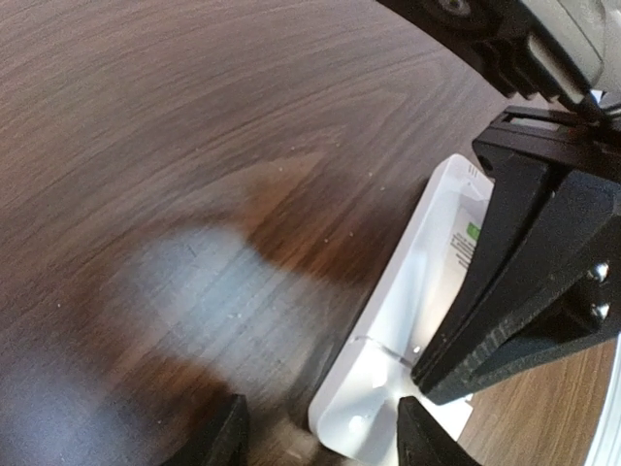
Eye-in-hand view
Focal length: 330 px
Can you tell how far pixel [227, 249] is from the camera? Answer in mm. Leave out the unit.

113

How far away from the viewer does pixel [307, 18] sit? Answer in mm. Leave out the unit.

178

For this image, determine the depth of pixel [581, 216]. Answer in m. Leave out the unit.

0.061

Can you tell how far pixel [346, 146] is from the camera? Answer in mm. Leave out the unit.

149

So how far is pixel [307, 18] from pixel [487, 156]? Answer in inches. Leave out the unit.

5.9

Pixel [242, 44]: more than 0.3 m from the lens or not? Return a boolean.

False

